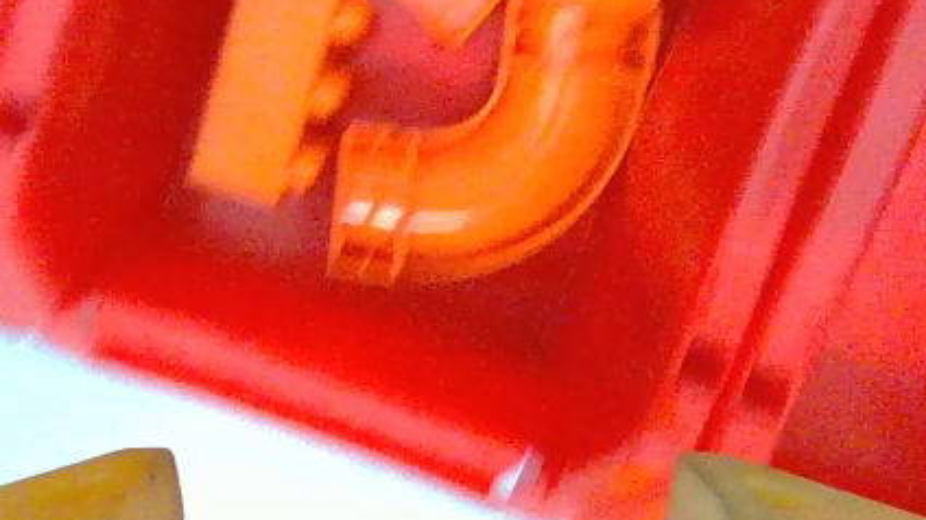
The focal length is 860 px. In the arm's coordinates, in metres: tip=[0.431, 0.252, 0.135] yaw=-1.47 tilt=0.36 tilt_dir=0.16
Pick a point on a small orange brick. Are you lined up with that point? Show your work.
Small orange brick: pixel (276, 77)
Going straight down, the gripper lands at: (435, 289)
Error right in the image ≈ -0.031 m
Error up in the image ≈ 0.046 m
Image right, in the arm's axes = (cos(yaw), sin(yaw)) = (cos(-1.47), sin(-1.47)) = (0.101, -0.995)
Image up, in the arm's axes = (-sin(yaw), cos(yaw)) = (0.995, 0.101)
Move = error right * image right + error up * image up = -0.031 * (0.101, -0.995) + 0.046 * (0.995, 0.101) = (0.043, 0.035) m
Target = tip + move = (0.431, 0.252) + (0.043, 0.035) = (0.474, 0.287) m
Length of the move = sqrt(0.043^2 + 0.035^2) = 0.055 m
Lined up (within 0.02 m)? 0.055 >= 0.02, so no
